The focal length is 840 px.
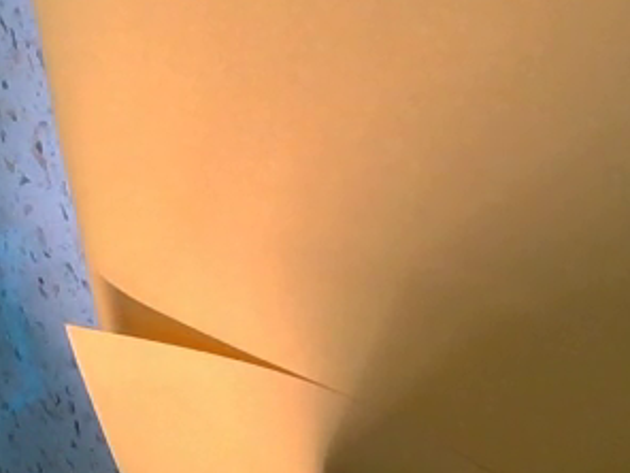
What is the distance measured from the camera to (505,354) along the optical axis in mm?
70

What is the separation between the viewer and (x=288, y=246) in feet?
0.28

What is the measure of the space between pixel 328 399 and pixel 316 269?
15mm

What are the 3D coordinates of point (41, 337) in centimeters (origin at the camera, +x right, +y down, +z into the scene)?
(-4.7, 1.7, 14.3)

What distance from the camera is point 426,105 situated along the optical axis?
6.8 cm

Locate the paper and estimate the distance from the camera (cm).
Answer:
[528, 73], 6.0 cm

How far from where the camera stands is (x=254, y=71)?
3.22 inches

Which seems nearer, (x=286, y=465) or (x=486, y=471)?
(x=486, y=471)

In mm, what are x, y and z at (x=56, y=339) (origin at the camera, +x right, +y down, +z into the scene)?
(-43, 17, 139)

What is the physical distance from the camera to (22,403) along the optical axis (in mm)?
159

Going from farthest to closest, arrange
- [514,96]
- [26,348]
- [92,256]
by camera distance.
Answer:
1. [26,348]
2. [92,256]
3. [514,96]

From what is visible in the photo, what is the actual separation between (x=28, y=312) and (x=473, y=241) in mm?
99

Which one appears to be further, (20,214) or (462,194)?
(20,214)

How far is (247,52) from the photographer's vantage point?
0.269ft

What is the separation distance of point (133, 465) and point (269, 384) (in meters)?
0.04

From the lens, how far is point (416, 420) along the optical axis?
8.0 centimetres

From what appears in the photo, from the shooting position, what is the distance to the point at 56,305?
13.5 cm

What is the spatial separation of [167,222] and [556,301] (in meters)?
0.05
